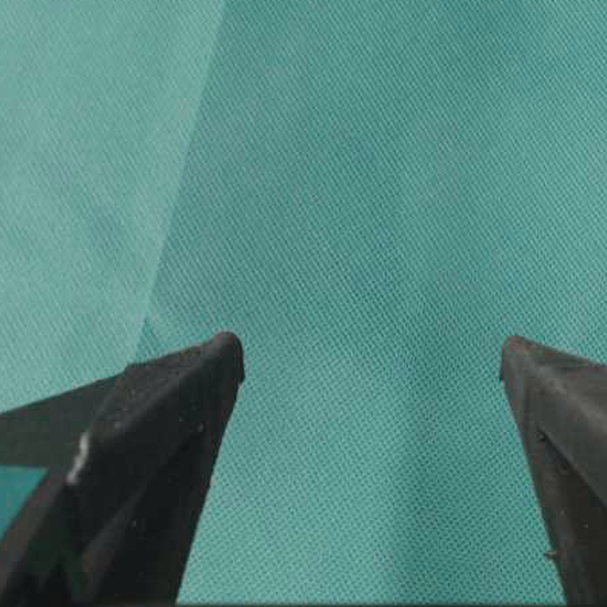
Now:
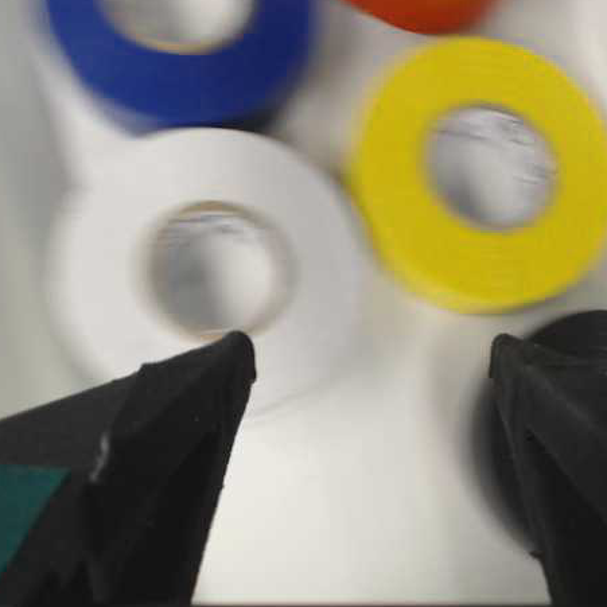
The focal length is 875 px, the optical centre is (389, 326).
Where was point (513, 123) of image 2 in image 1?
out of view
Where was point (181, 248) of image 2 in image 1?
out of view
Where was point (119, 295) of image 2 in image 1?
out of view
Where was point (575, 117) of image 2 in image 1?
out of view
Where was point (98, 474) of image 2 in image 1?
on the gripper
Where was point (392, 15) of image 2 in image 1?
out of view
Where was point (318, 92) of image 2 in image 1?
out of view
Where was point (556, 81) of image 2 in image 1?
out of view
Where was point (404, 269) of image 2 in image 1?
out of view
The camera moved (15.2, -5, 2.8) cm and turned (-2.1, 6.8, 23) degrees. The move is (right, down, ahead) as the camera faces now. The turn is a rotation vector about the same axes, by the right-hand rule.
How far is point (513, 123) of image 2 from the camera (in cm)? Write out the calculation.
Same point in image 1: out of view, so can't triangulate
Depth by eye: about 24.1 cm
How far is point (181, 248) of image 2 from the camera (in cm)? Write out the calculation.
Same point in image 1: out of view, so can't triangulate
Depth by eye: about 23.1 cm
